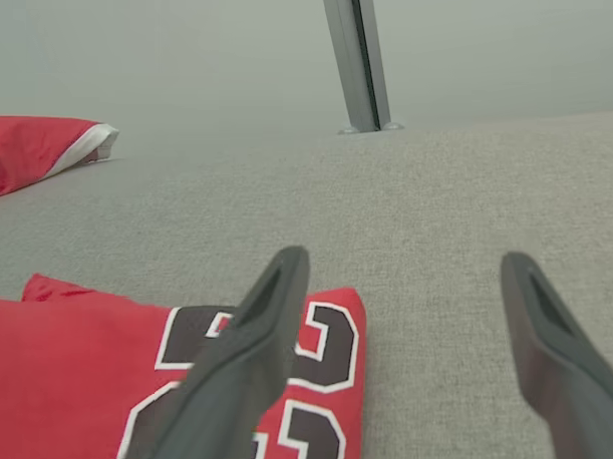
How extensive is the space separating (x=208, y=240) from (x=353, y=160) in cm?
13.3

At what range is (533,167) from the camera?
326 millimetres

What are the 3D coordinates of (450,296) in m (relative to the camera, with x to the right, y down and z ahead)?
(0.073, 0.034, 0.243)

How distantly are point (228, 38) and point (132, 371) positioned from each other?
625mm

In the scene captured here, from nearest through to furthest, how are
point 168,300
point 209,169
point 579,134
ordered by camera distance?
point 168,300
point 579,134
point 209,169

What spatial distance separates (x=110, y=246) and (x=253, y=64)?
453mm

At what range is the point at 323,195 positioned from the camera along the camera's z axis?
0.359 meters

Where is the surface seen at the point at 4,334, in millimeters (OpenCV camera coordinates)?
(-128, 45, 238)

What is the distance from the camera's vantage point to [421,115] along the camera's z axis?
2.379 ft

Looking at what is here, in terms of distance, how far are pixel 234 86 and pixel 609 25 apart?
53.3 cm

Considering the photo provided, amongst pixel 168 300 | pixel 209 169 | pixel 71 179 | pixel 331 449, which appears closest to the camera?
pixel 331 449

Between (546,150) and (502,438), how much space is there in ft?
0.791

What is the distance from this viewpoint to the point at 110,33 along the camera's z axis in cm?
78.1

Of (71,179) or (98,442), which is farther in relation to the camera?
(71,179)

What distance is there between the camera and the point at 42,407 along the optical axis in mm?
208

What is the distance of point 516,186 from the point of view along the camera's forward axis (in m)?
0.309

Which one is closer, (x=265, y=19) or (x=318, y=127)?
(x=265, y=19)

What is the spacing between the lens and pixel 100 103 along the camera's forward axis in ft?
2.829

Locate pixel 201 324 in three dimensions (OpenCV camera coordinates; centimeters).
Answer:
(-4.0, 3.7, 20.4)

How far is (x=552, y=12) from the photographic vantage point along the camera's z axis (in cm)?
58.5

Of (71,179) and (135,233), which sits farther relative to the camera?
(71,179)

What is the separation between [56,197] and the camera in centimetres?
48.4

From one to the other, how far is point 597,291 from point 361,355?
121mm
